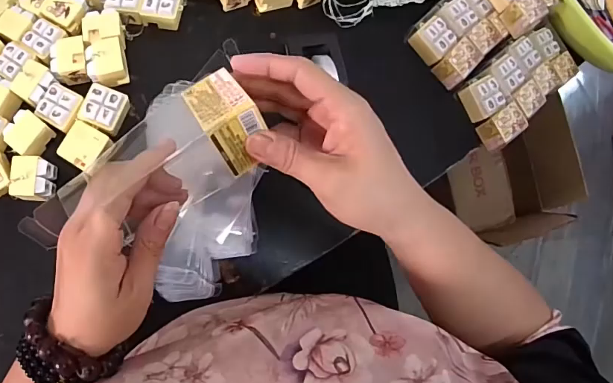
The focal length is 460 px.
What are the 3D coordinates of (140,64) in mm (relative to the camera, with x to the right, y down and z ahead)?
(-189, -152, 498)

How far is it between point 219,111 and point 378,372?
0.174 m

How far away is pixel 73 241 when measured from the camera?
0.241 metres

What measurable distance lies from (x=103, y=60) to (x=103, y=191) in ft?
0.888

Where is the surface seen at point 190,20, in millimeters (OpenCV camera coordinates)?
(-134, -212, 524)

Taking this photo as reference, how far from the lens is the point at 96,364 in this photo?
25.3 cm

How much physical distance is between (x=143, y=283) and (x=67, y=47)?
1.072ft

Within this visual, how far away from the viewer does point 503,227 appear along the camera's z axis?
0.939 meters

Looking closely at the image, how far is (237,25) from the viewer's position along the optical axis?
549 mm

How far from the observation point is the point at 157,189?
27.0 centimetres

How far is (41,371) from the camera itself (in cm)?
24.4

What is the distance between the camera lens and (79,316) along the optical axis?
0.785ft

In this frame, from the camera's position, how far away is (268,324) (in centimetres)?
28.3

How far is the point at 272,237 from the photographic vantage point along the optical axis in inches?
19.37

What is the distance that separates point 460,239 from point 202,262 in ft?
0.824

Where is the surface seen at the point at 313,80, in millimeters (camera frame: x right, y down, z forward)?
(6, -65, 267)
